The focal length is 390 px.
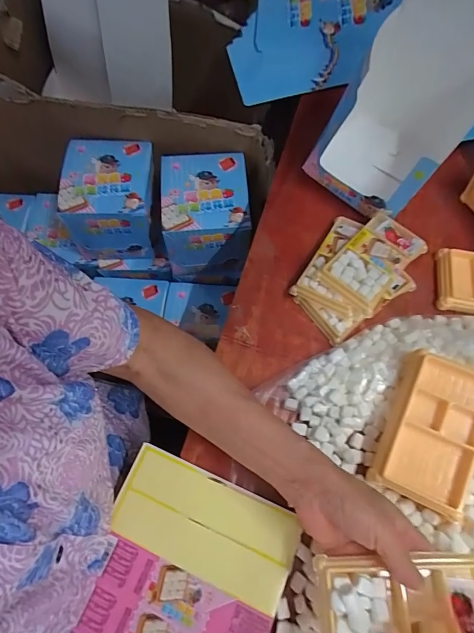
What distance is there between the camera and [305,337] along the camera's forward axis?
458 millimetres

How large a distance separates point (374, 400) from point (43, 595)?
33.5 centimetres

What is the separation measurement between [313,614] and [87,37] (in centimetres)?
106.6

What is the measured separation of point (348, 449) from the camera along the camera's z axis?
0.391 meters

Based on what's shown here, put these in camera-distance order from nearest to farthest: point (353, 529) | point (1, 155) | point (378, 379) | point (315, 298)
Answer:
point (353, 529)
point (378, 379)
point (315, 298)
point (1, 155)

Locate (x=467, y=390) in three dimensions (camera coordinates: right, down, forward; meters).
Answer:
(0.226, 0.072, 0.377)

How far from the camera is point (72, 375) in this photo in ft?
1.051

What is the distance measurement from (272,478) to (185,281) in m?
0.484

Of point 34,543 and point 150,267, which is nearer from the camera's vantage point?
point 34,543

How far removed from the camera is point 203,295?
2.383 ft

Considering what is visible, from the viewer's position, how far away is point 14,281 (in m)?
0.234

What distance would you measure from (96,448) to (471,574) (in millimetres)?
325

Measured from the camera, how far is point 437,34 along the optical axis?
0.431 meters

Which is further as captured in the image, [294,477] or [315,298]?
[315,298]

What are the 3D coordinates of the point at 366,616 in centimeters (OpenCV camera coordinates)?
(9.8, 22.7, 29.1)

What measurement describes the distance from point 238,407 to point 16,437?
16.7 cm

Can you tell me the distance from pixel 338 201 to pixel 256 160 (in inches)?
8.58

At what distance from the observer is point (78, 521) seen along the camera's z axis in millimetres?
315

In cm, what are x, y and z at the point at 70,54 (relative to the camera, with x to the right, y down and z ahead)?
(-37.6, -58.9, 86.8)

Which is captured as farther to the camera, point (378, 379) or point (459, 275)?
point (459, 275)

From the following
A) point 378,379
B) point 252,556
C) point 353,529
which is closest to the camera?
point 353,529

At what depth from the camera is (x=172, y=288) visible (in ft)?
2.439

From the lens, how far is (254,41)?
0.630 metres
